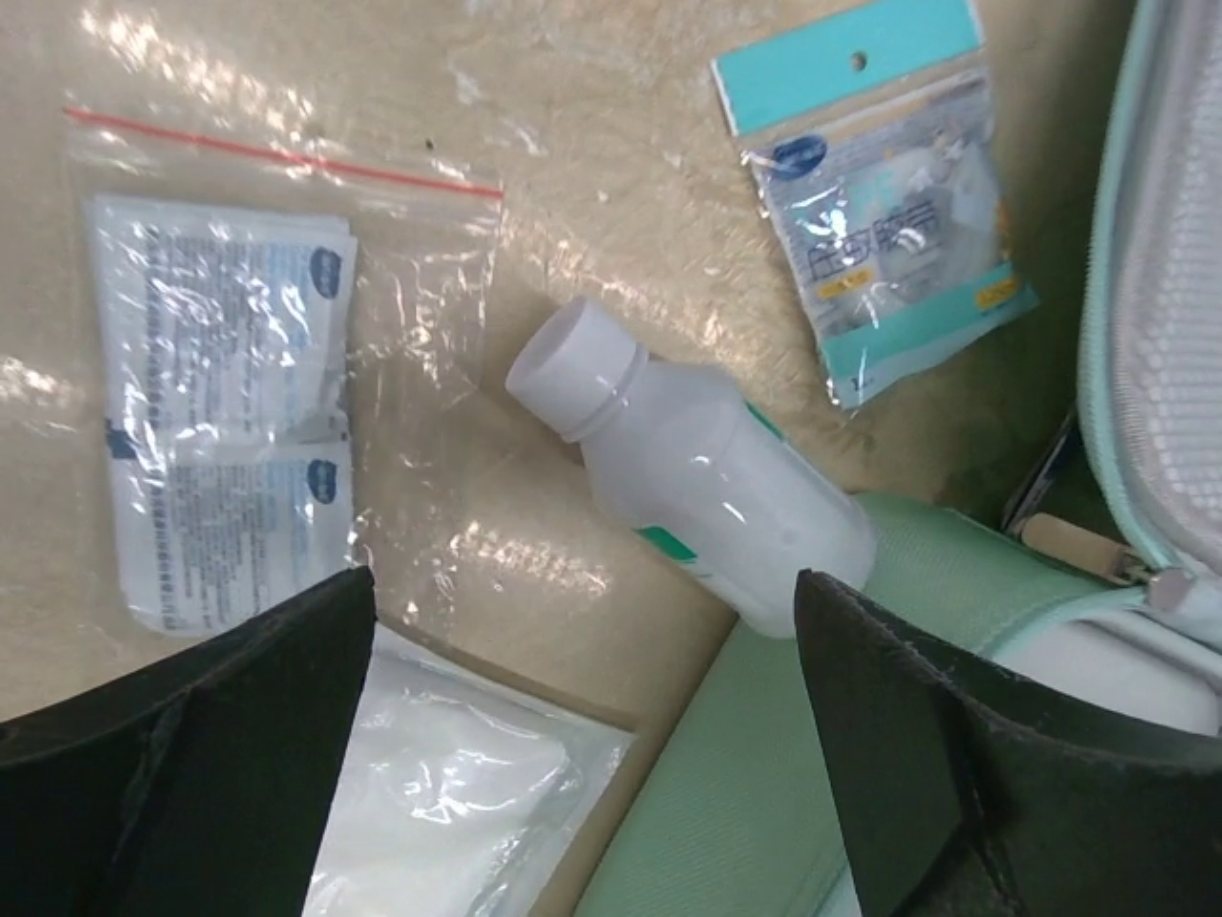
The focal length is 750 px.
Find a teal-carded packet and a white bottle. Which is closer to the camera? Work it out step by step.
Teal-carded packet: at (888, 191), depth ≈ 20.0 cm
White bottle: at (690, 470), depth ≈ 16.6 cm
Comparison: 16.6 < 20.0
Closer to the camera: white bottle
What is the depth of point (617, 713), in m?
0.229
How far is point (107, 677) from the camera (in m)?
0.182
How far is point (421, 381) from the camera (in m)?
0.186
